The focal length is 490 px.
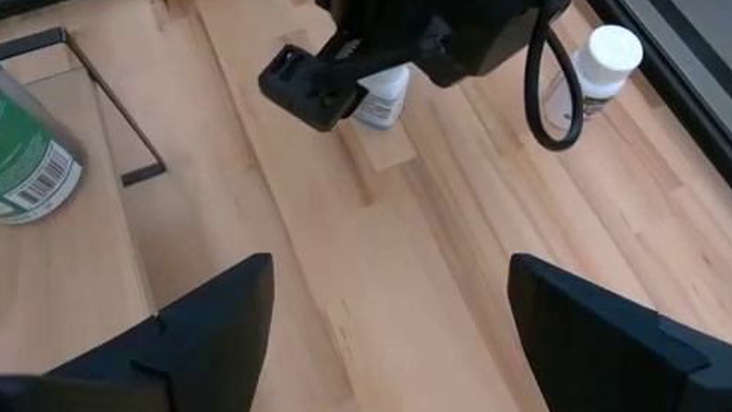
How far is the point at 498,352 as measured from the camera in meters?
0.394

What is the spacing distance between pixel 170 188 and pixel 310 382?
0.205 m

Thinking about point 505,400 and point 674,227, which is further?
point 674,227

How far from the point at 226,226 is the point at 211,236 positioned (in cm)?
1.5

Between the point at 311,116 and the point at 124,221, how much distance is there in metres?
0.120

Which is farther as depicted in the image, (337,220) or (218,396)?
(337,220)

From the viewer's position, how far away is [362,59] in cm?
28.6

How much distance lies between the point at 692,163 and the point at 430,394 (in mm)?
329

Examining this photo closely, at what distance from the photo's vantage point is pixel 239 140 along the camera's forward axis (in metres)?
0.445

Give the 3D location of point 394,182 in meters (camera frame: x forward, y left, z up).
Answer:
(0.439, -0.025, 0.021)

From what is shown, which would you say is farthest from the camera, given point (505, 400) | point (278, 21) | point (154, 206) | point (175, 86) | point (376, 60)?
point (278, 21)

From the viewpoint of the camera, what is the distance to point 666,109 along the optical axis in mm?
482

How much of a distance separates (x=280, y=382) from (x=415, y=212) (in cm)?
17.8

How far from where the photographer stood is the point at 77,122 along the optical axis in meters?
0.280

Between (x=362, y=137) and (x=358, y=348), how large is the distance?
0.615 ft

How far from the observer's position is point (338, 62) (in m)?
0.293

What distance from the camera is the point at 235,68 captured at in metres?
0.471

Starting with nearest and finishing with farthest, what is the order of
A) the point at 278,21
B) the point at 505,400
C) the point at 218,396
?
the point at 218,396
the point at 505,400
the point at 278,21

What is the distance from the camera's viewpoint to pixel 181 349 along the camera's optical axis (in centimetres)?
6.4

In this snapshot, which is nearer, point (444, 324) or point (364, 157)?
point (444, 324)

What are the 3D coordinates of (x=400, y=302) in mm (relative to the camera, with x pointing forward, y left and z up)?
(402, -28, -79)

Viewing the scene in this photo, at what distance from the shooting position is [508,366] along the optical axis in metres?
0.391

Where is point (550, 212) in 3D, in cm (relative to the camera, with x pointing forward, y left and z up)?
(43.8, -16.4, -0.6)
